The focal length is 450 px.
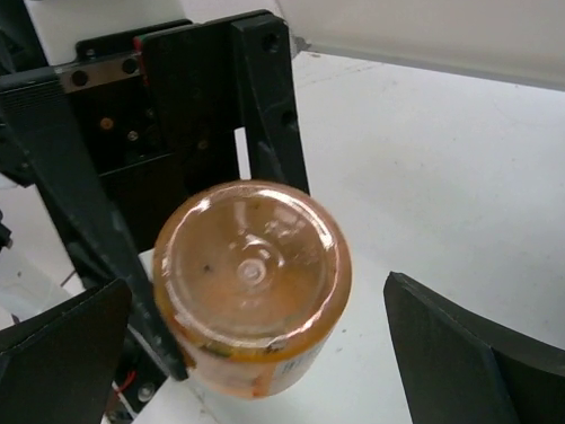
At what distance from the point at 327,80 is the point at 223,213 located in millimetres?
859

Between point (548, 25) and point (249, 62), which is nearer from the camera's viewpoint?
point (249, 62)

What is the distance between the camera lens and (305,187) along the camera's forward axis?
0.197 m

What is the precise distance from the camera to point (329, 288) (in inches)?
5.36

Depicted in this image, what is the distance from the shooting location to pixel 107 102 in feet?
0.605

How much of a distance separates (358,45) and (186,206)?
0.915 meters

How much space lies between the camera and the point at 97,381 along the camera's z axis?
0.119 meters

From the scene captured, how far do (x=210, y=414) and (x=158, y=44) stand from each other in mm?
566

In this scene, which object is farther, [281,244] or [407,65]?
[407,65]

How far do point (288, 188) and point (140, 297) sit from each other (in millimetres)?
68

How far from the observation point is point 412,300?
120 mm

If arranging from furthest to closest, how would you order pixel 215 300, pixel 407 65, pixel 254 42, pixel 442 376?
pixel 407 65, pixel 254 42, pixel 215 300, pixel 442 376

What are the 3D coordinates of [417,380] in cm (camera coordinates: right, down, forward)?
(3.5, 4.4, 11.6)

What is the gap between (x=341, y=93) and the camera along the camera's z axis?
0.908 meters

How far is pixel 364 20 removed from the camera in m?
0.909

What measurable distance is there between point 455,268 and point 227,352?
20.73 inches

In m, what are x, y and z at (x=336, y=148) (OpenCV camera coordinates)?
(0.098, -0.116, 0.821)

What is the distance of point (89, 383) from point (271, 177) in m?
0.113

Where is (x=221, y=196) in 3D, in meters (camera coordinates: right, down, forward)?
(-0.021, -0.005, 0.151)

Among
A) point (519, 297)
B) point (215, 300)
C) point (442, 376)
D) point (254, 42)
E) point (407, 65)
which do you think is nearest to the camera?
point (442, 376)

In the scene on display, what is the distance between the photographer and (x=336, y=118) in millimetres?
868

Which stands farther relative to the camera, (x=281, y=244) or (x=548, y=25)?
(x=548, y=25)

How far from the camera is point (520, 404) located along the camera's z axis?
0.223 feet
